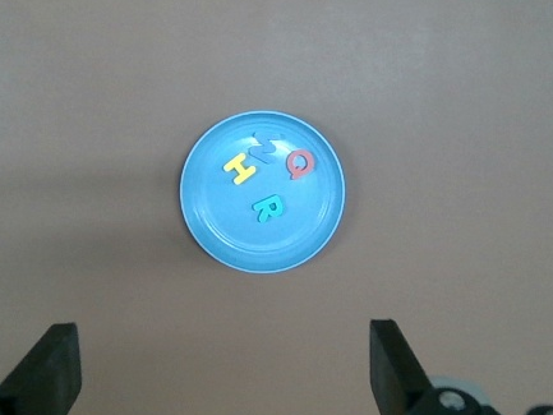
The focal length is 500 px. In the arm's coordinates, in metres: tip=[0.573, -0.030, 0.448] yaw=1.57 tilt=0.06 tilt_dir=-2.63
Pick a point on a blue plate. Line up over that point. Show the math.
Blue plate: at (262, 193)
Going straight down, the gripper lands at: (255, 171)
Gap right in the image ≈ 0.008 m
Gap up in the image ≈ -0.028 m
Image right, in the arm's axes = (cos(yaw), sin(yaw)) = (cos(1.57), sin(1.57)) = (0.001, 1.000)
Image up, in the arm's axes = (-sin(yaw), cos(yaw)) = (-1.000, 0.001)
Move = gap right × image right + gap up × image up = 0.008 × (0.001, 1.000) + (-0.028) × (-1.000, 0.001) = (0.028, 0.008) m
New position = tip + move = (0.573, -0.030) + (0.028, 0.008) = (0.601, -0.022) m
Length of the move = √(0.028² + 0.008²) = 0.029 m
Lined up already (within 0.02 m)? 0.029 ≥ 0.02, so no
